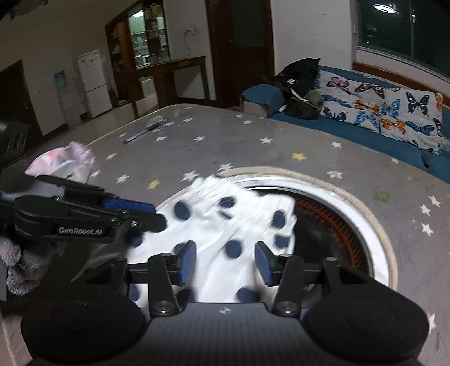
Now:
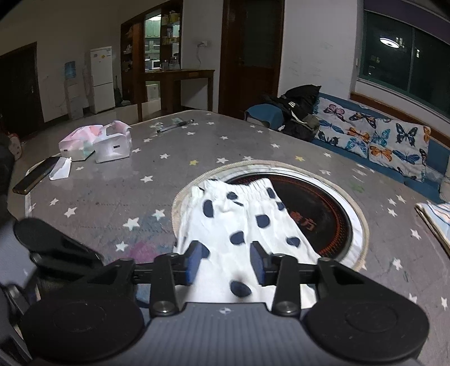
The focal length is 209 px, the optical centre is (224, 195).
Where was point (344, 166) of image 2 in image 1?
[360, 160]
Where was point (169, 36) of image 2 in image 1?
[155, 29]
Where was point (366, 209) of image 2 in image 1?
[393, 231]
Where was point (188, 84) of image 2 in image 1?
[180, 74]
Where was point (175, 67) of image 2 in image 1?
[164, 59]
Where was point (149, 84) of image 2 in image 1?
[143, 80]
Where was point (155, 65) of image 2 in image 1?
[146, 60]
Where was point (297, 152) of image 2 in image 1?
[296, 147]
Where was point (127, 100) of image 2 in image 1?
[123, 100]
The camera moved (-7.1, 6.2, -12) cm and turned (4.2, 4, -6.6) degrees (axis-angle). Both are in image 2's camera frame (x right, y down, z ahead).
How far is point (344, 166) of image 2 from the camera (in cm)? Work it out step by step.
In image 1: (360, 160)
Lens distortion: too large to triangulate
Depth by eye ≈ 48.3 cm
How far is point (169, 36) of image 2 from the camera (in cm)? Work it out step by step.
In image 1: (155, 29)
Lens distortion: too large to triangulate
Depth by eye ≈ 276.6 cm
